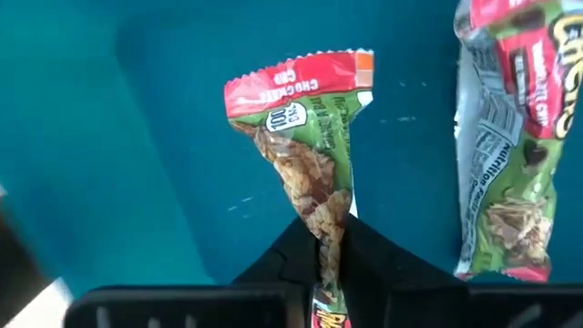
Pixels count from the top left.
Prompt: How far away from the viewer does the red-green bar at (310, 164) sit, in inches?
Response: 3 inches

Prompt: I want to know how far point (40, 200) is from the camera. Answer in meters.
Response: 0.13 meters

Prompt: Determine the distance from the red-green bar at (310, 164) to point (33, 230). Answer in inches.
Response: 5 inches

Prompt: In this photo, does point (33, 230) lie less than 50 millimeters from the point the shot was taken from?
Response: Nope

